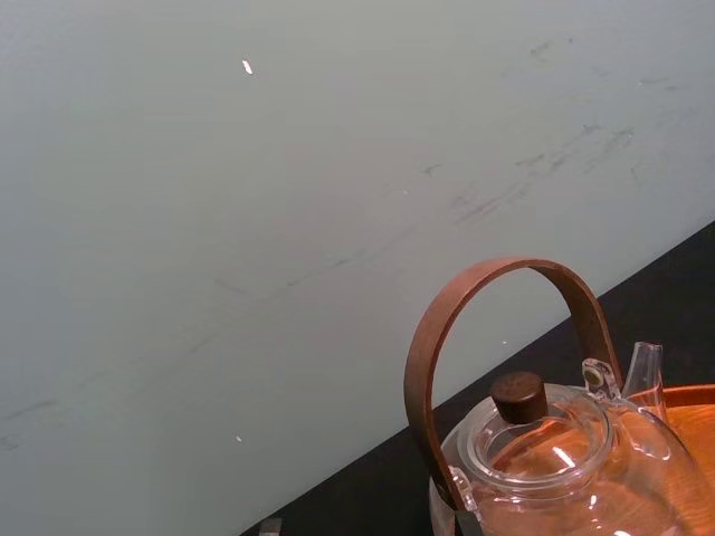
Q: Compute the depth of the surface at (111, 480) in camera coordinates. Give it in cm. Reply in plain English.
A: It's about 39.8 centimeters away.
Q: Can you tell how far the surface at (51, 392) is from the camera (cm)? Reply in plain English.
A: 37.2 centimeters from the camera.
Q: Along the viewing direction, how far away is the surface at (39, 347) (cm)? Reply in plain English.
A: 36.3 centimeters or so.
